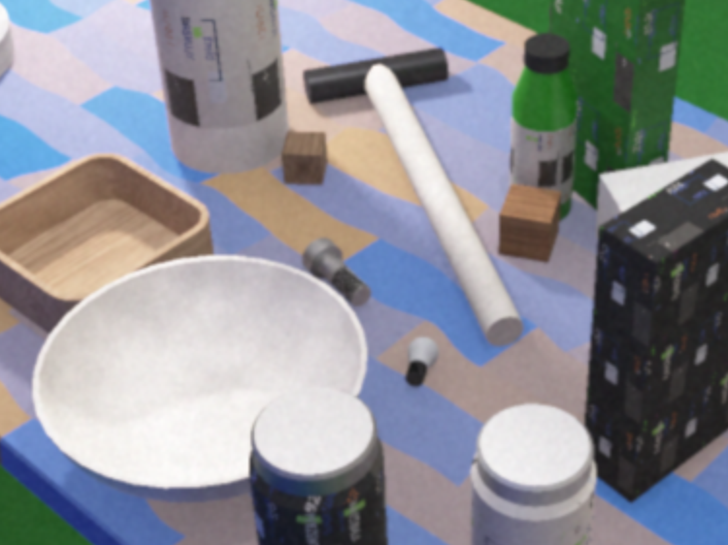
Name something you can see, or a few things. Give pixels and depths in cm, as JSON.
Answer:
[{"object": "hammer", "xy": [424, 171], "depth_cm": 104.2}, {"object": "block", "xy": [529, 224], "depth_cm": 98.3}, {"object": "bowl", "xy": [189, 371], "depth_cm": 93.0}, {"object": "tray", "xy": [84, 235], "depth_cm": 103.8}]

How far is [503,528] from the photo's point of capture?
2.371ft

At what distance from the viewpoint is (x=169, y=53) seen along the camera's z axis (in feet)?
3.40

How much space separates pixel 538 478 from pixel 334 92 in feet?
1.66

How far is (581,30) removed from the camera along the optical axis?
97.2 cm

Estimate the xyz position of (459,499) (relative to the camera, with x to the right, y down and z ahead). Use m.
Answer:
(0.054, 0.128, 0.848)

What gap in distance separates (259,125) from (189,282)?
17.6cm

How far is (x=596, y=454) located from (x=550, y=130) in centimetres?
24.0

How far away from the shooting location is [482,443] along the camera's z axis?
72.4cm

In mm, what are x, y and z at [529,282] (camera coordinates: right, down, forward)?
(109, 7, 986)

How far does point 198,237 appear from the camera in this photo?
980mm

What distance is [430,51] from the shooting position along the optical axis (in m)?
1.16

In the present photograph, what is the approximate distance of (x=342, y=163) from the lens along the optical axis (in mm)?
1094

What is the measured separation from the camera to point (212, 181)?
3.557 ft
